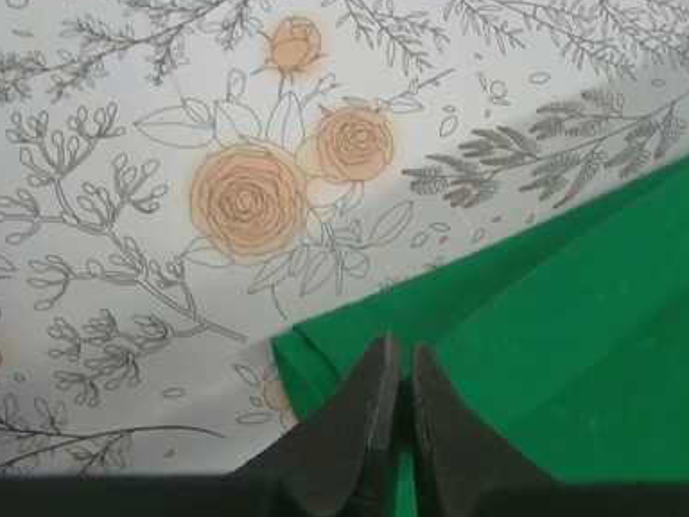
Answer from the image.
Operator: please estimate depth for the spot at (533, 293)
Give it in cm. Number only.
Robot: 21.9
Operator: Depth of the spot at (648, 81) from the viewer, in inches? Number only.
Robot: 10.1
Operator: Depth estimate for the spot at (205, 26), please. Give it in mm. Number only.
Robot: 245
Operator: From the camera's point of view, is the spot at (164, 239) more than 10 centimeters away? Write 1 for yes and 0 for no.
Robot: 1
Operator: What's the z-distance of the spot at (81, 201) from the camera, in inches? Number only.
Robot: 9.4
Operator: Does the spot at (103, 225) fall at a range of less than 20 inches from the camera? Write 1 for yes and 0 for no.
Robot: 1
